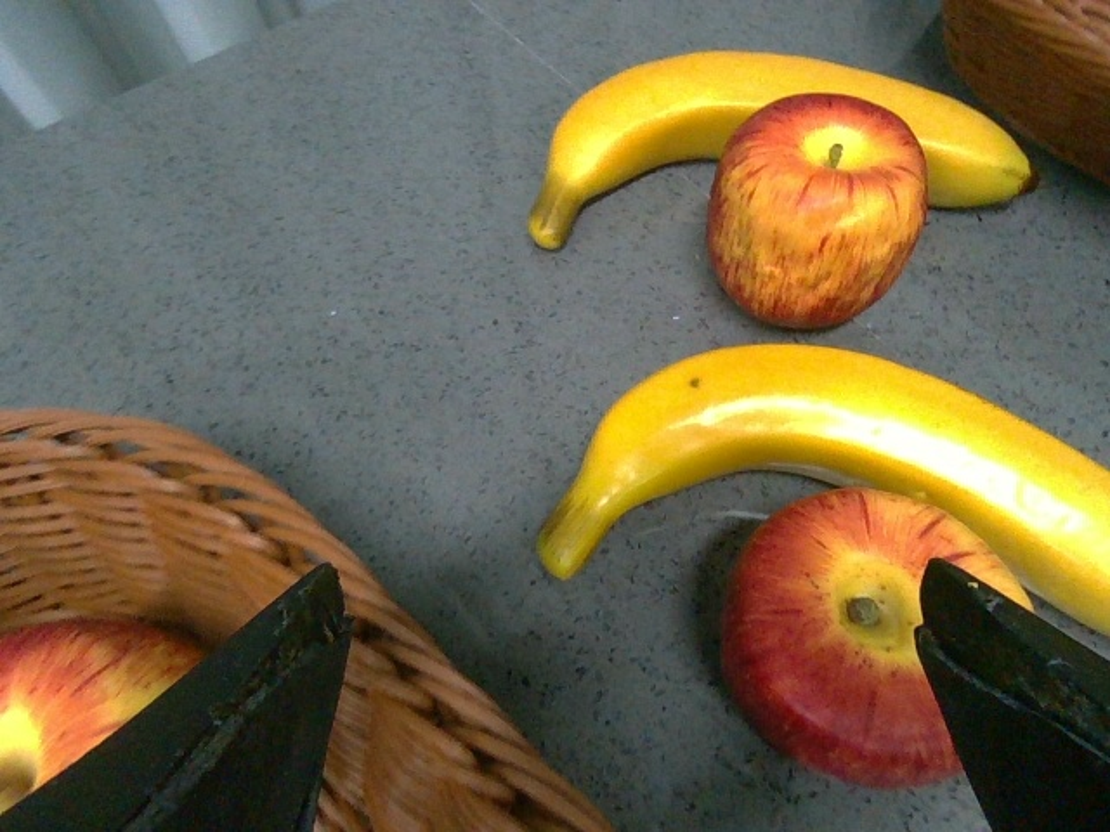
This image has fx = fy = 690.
1. Please work out how wide the apple at (816, 224) is. Use cm. Answer in a sentence.
That'd be about 6.5 centimeters.
2. how far away is the basket at (129, 519) from the camera in this shot
Use cm. Tell me briefly.
Maybe 17.6 centimeters.
